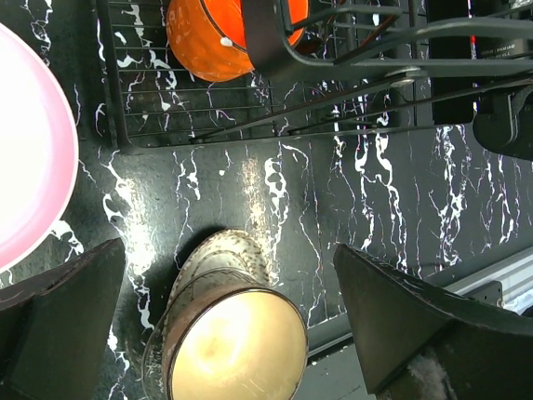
Pushed sideways the long way to the frame's border, which border does the pink plate at (6, 129) hit, right or left? right
To tow the pink plate at (6, 129) toward the nearer side edge of the picture, do you pull it right? no
